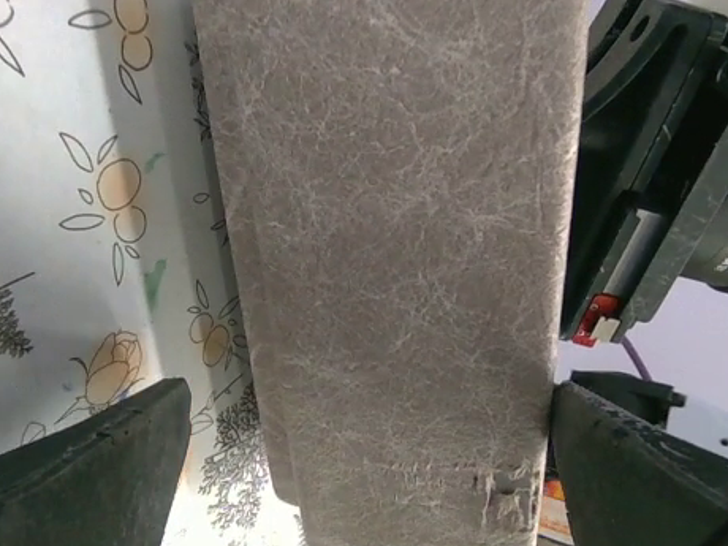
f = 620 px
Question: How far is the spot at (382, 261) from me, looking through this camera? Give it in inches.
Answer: 5.4 inches.

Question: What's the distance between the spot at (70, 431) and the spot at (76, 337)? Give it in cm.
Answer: 3.7 centimeters.

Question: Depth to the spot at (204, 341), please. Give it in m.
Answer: 0.179 meters.

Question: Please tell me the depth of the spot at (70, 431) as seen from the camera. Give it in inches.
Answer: 4.2 inches.

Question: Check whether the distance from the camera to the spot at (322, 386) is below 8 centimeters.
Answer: No.

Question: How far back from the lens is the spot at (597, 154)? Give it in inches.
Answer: 7.0 inches.

